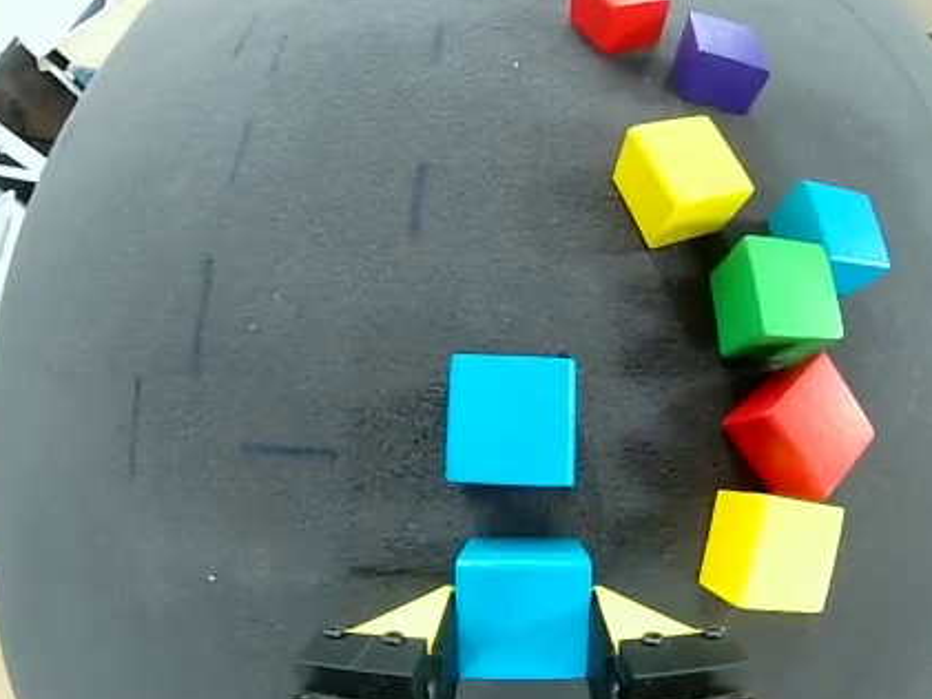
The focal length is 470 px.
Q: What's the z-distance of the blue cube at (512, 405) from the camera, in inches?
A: 4.3 inches
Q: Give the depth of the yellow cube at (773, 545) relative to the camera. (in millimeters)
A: 105 millimeters
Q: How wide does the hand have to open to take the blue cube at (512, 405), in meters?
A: 0.030 meters
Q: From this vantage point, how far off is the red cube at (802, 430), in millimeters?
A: 108 millimeters
